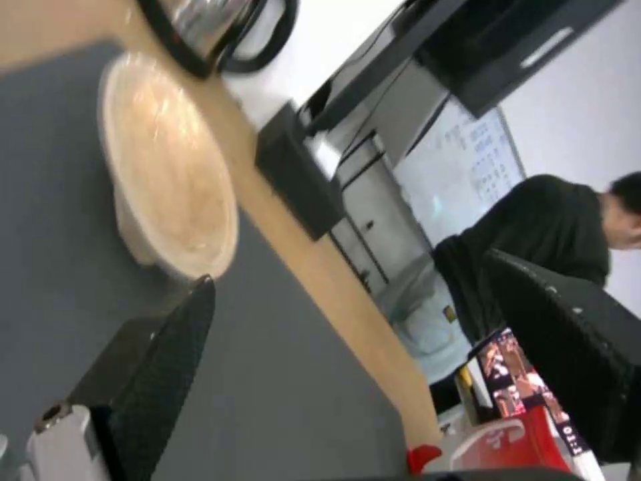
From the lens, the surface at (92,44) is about 37.9 cm away.
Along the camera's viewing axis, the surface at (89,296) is 25.7 cm out.
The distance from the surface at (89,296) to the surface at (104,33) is 29.1 cm.
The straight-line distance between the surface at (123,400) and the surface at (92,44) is 43.3 cm.
